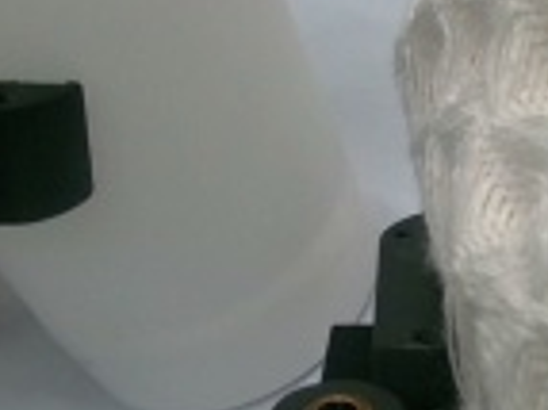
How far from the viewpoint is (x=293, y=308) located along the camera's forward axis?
0.647 feet

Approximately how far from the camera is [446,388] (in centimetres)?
8.2

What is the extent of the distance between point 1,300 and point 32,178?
128 millimetres

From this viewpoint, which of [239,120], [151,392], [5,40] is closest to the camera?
[5,40]

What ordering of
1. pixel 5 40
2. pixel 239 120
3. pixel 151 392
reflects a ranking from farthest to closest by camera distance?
pixel 151 392, pixel 239 120, pixel 5 40

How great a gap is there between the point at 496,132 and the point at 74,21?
9.5 cm

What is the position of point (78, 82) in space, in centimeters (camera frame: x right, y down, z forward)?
(-3.2, -2.1, 15.3)

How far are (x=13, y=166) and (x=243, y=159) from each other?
46 mm

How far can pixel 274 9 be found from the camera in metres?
0.176

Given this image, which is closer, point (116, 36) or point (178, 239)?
point (116, 36)

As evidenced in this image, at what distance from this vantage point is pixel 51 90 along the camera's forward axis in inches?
5.84

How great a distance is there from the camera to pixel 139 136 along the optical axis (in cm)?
16.1

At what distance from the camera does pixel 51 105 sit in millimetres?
146

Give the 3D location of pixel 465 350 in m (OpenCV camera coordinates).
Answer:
(0.017, 0.013, 0.070)

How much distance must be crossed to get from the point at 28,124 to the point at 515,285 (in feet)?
0.327

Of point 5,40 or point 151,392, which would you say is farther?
point 151,392

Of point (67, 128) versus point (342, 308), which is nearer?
point (67, 128)

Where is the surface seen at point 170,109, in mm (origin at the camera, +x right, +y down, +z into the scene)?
(-18, -18, 161)

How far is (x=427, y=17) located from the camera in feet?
0.259

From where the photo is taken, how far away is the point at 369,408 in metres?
0.074

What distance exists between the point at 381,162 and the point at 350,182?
3.9cm

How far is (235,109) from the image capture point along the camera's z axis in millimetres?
169
